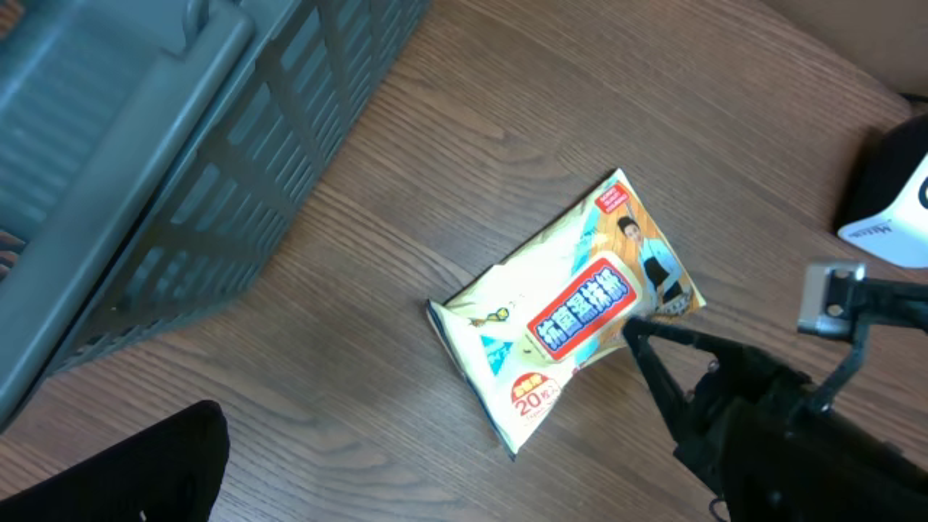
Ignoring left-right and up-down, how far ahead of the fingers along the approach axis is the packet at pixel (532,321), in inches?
Around 9.7 inches forward.
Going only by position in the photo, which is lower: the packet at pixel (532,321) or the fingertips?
The fingertips are lower in the photo.
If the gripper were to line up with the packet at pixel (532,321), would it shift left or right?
I'd say right.
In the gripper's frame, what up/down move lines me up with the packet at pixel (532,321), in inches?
It's 5.3 inches down in the gripper's frame.
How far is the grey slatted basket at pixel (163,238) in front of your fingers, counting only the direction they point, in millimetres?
81 millimetres or so.
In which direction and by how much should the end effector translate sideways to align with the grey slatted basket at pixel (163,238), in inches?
Probably 4.2 inches to the left.
